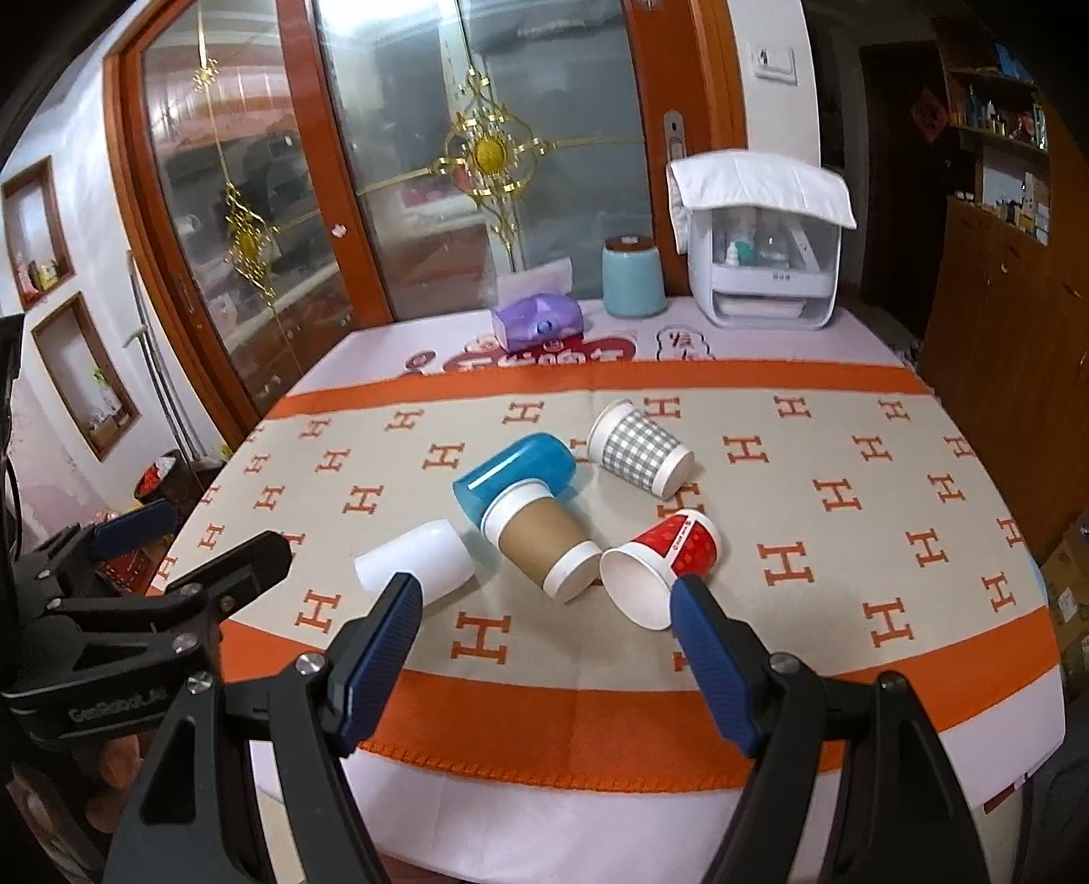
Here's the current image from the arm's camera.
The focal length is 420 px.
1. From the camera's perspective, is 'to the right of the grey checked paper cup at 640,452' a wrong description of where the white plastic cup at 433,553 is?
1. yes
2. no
1
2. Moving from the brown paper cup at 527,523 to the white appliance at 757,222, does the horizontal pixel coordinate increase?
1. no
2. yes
2
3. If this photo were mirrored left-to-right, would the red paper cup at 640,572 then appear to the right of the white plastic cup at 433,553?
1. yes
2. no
2
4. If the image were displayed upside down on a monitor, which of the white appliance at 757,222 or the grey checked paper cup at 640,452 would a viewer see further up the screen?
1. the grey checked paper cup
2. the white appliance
1
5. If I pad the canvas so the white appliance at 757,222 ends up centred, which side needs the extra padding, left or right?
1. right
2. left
1
